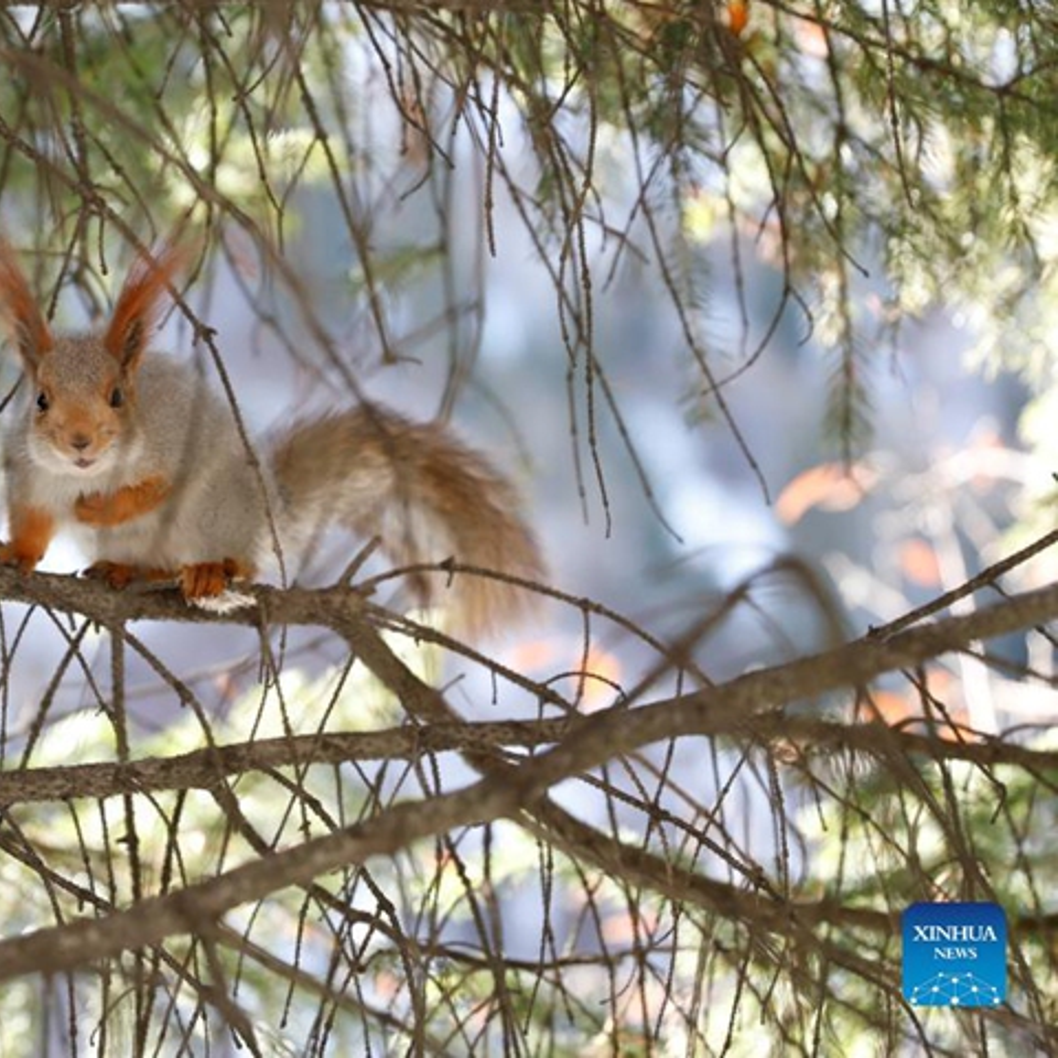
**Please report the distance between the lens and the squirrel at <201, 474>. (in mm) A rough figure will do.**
1166

